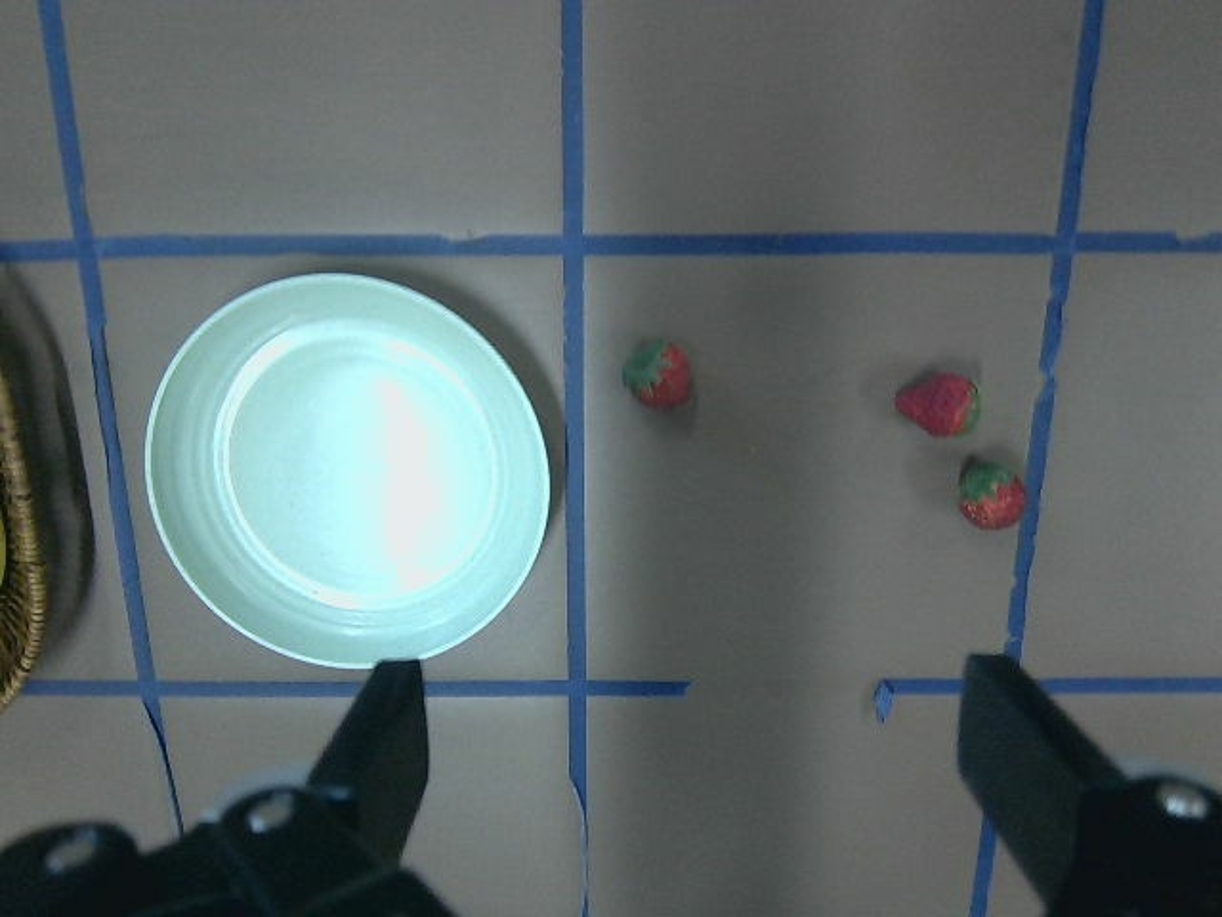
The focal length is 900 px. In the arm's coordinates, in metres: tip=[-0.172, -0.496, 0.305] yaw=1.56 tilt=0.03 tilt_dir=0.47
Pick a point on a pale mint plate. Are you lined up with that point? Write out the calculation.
Pale mint plate: pixel (346, 459)
Where the gripper would land: (654, 402)
Offset right in the picture ~ -0.156 m
Offset up in the picture ~ -0.030 m
Picture right, in the arm's axes = (cos(yaw), sin(yaw)) = (cos(1.56), sin(1.56)) = (0.011, 1.000)
Picture up, in the arm's axes = (-sin(yaw), cos(yaw)) = (-1.000, 0.011)
Move = offset right * picture right + offset up * picture up = -0.156 * (0.011, 1.000) + (-0.030) * (-1.000, 0.011) = (0.028, -0.156) m
New position = tip + move = (-0.172, -0.496) + (0.028, -0.156) = (-0.144, -0.652) m
Distance to move = sqrt(0.028**2 + (-0.156)**2) = 0.158 m
Lined up (within 0.02 m)? 0.158 >= 0.02, so no
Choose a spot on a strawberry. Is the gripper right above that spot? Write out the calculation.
Strawberry: pixel (940, 402)
Where the gripper would land: (654, 402)
Offset right in the picture ~ 0.135 m
Offset up in the picture ~ -0.003 m
Picture right, in the arm's axes = (cos(yaw), sin(yaw)) = (cos(1.56), sin(1.56)) = (0.011, 1.000)
Picture up, in the arm's axes = (-sin(yaw), cos(yaw)) = (-1.000, 0.011)
Move = offset right * picture right + offset up * picture up = 0.135 * (0.011, 1.000) + (-0.003) * (-1.000, 0.011) = (0.004, 0.135) m
New position = tip + move = (-0.172, -0.496) + (0.004, 0.135) = (-0.168, -0.361) m
Distance to move = sqrt(0.004**2 + 0.135**2) = 0.135 m
Lined up (within 0.02 m)? 0.135 >= 0.02, so no
